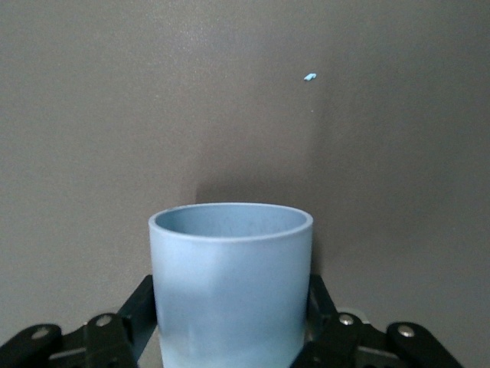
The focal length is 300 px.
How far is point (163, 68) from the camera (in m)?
0.184
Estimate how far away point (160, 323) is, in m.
0.127
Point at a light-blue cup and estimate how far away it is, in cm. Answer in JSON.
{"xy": [230, 262], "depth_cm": 11.0}
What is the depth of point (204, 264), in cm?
11.2
